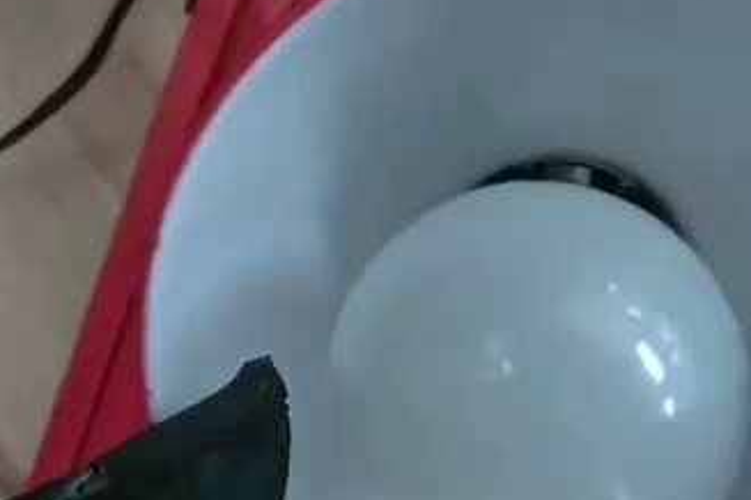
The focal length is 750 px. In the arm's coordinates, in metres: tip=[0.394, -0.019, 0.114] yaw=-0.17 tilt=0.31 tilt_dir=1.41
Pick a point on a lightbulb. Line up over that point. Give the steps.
Lightbulb: pixel (540, 393)
Going straight down, the gripper lands at: (539, 396)
Offset right in the image ≈ 0.000 m
Offset up in the image ≈ 0.002 m
Image right, in the arm's axes = (cos(yaw), sin(yaw)) = (cos(-0.17), sin(-0.17)) = (0.986, -0.169)
Image up, in the arm's axes = (-sin(yaw), cos(yaw)) = (0.169, 0.986)
Move = offset right × image right + offset up × image up = 0.000 × (0.986, -0.169) + 0.002 × (0.169, 0.986) = (0.000, 0.002) m
Target = tip + move = (0.394, -0.019) + (0.000, 0.002) = (0.394, -0.017) m
Distance to move = √(0.000² + 0.002²) = 0.002 m
Lined up before the move (within 0.02 m)? 0.002 < 0.02, so yes
